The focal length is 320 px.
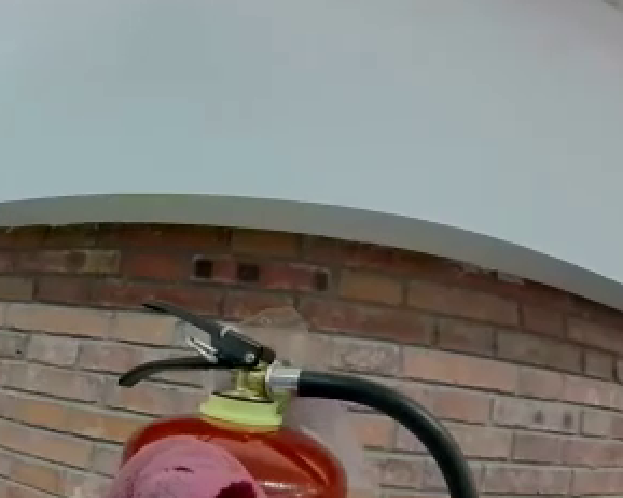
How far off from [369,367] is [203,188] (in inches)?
14.70

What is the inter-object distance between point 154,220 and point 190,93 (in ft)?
0.698

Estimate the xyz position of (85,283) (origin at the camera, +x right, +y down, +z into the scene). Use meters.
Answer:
(-0.397, 0.041, 0.496)

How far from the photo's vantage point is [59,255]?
0.509m

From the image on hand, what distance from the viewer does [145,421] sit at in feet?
1.378

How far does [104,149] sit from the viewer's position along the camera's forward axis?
1.463ft

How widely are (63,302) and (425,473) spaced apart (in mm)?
708

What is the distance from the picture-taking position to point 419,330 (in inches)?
22.57

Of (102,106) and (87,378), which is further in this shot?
(102,106)

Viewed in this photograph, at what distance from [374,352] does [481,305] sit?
0.233 meters

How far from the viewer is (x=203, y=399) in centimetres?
45.6

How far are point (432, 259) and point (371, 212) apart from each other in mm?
214

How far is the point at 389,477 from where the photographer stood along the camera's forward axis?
46.6 cm

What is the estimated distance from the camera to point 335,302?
563mm

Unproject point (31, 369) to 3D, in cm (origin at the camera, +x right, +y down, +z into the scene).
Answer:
(-49.0, 19.0, 40.9)

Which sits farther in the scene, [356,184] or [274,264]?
[274,264]

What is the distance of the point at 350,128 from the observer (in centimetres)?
52.2

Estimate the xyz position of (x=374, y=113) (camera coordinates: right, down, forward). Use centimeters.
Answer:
(10.1, -20.7, 54.3)

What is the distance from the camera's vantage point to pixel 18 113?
45.9 centimetres

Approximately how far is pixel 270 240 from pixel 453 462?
0.480 metres
